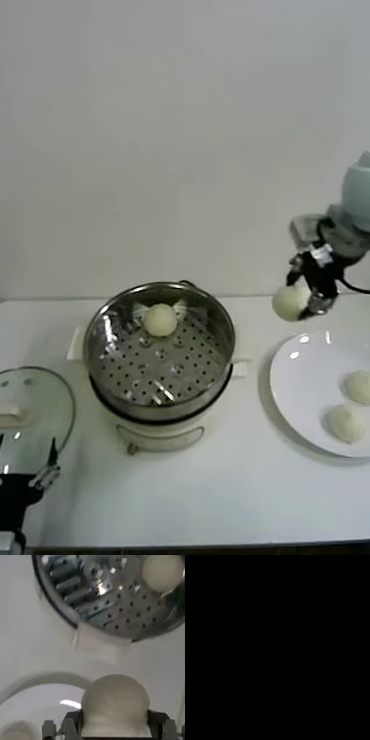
which nearer point column 154, row 672 vs the steamer at pixel column 89, row 589: the steamer at pixel column 89, row 589
which nearer point column 35, row 606 vs point column 116, row 641: point column 116, row 641
which nearer point column 58, row 600 vs point column 0, row 723: point column 58, row 600
